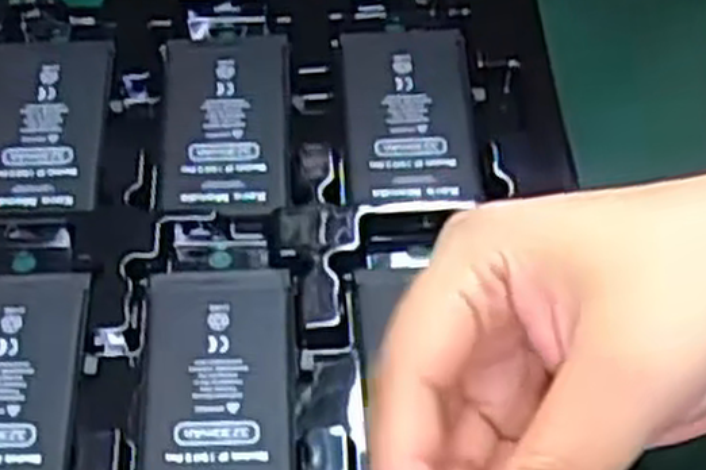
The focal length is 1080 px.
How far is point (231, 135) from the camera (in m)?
0.368
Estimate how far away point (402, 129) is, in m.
0.366
